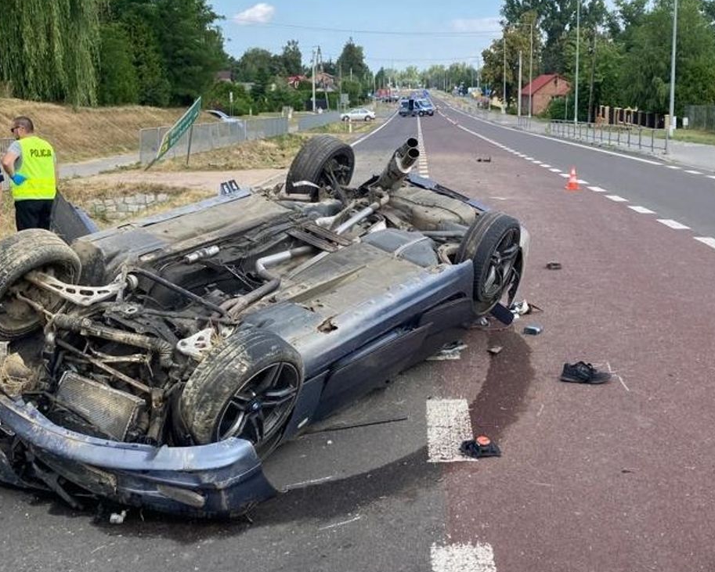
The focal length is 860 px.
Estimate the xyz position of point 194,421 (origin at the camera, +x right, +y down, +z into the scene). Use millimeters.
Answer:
(-693, 577, 3628)

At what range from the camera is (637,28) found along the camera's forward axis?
65309 millimetres

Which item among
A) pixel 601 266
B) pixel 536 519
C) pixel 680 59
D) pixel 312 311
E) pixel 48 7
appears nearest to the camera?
pixel 536 519

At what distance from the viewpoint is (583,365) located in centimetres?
567

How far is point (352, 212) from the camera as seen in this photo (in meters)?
6.40

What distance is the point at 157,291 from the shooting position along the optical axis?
16.3ft

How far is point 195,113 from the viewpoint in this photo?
19929mm

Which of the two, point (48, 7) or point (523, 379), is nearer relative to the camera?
point (523, 379)

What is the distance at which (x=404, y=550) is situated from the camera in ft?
11.5

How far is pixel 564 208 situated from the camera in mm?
14309

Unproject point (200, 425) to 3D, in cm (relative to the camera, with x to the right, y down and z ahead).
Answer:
(-67, 59, 362)

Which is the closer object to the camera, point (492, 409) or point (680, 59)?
point (492, 409)

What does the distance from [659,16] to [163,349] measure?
62.8m

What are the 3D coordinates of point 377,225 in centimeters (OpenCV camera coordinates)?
(15, -45, 640)

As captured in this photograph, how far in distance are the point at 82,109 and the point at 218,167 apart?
1016cm

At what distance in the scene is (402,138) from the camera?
42708 mm

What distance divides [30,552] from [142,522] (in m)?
0.48

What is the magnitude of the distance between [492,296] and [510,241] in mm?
436

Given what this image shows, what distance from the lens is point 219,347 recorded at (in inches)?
149

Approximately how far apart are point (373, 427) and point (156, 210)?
9.86 m

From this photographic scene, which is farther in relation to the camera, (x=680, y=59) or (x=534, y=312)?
(x=680, y=59)

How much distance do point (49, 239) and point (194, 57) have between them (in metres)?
49.2

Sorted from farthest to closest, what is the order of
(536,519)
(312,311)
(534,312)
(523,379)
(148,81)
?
(148,81), (534,312), (523,379), (312,311), (536,519)
